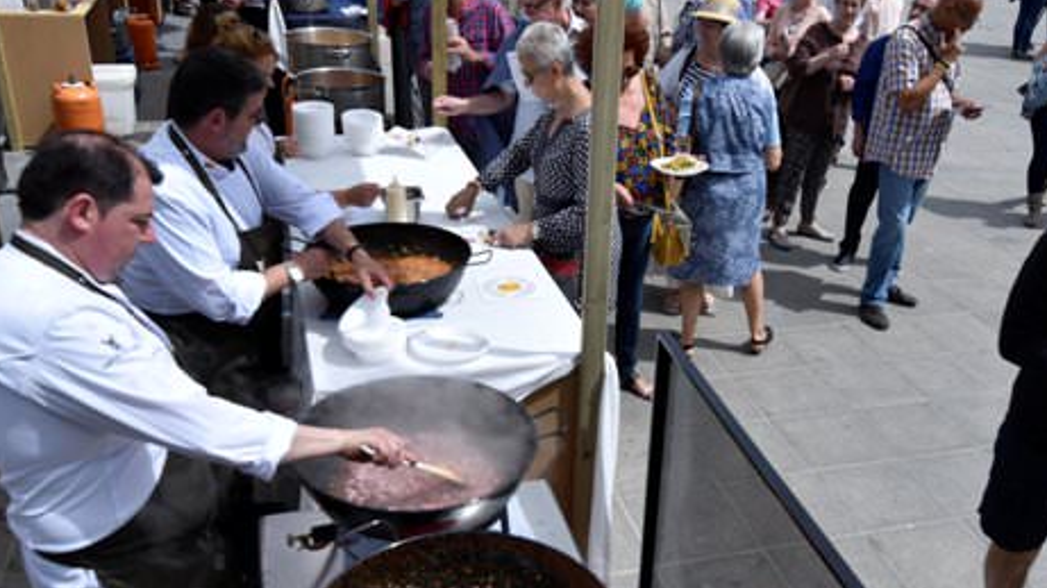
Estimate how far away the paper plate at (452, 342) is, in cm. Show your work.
Endpoints: (406, 346), (488, 346)
Physical size ≈ 27.6 cm
Size in pixels = 488 - 406 = 82 px
Focal length ≈ 990 px
Distance = focal length · physical size / size in pixels = 990 · 27.6 / 82 = 333.2 cm
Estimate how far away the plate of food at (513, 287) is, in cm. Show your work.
Endpoints: (487, 289), (534, 287)
Physical size ≈ 18.5 cm
Size in pixels = √((534 - 487)² + (289 - 287)²) = 47 px
Distance = focal length · physical size / size in pixels = 990 · 18.5 / 47 = 389.7 cm
